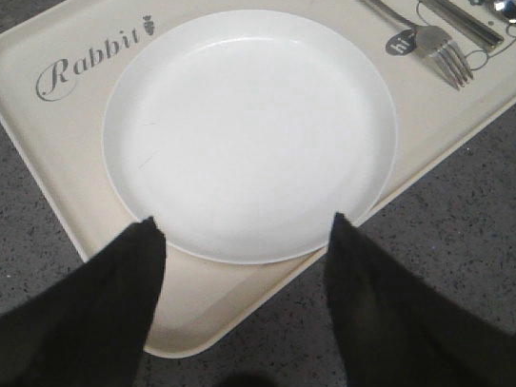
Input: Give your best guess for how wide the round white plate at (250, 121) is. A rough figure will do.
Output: 182 mm
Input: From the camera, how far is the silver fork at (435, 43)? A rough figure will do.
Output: 331 mm
